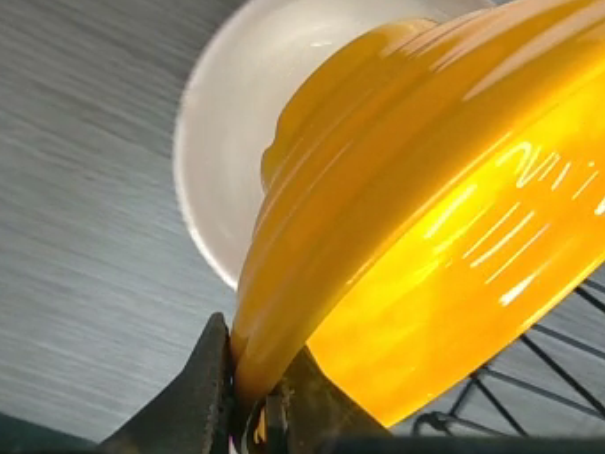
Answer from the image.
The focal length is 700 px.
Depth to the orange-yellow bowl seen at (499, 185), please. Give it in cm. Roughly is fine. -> Along the camera's viewing axis, the orange-yellow bowl seen at (499, 185) is 18cm out.
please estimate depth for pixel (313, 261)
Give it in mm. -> The estimated depth of pixel (313, 261) from the camera is 101mm.
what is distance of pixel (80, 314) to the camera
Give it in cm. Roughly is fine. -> In camera coordinates, pixel (80, 314) has a depth of 28cm.
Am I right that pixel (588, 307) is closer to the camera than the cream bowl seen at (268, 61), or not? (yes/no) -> no
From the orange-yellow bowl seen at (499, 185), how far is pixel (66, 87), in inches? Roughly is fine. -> The segment joining the orange-yellow bowl seen at (499, 185) and pixel (66, 87) has a length of 6in.
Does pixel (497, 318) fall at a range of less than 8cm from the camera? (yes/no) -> no
